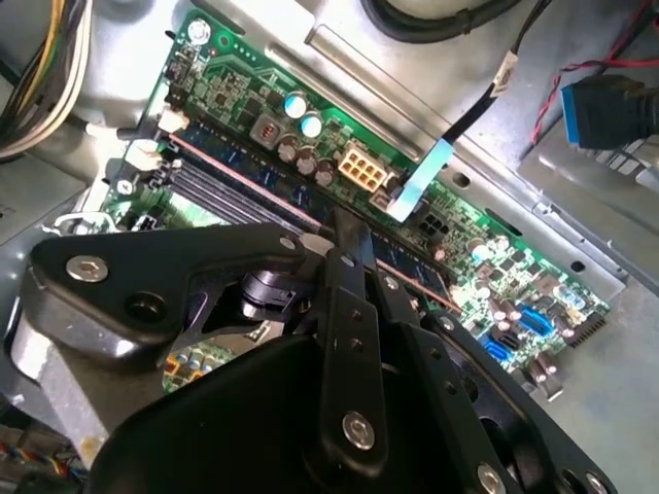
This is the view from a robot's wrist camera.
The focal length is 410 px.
Taking depth into account, pixel x=359, y=334 and pixel x=444, y=390 are 2.0 cm apart.
Pixel x=457, y=311 and pixel x=221, y=394 differ in depth, and the closer of them is pixel x=221, y=394.
The distance from the camera to pixel x=444, y=390 is 8.0 cm.
The segment joining pixel x=608, y=371 and pixel x=602, y=84 has a length of 14.8 cm.
Compared with pixel x=359, y=334, pixel x=608, y=371 is farther from the lens by 11.8 cm.
From pixel x=221, y=394 to pixel x=485, y=86 it is 16.3 cm.
From where the picture was taken, pixel x=602, y=84 is about 12.9 cm away.
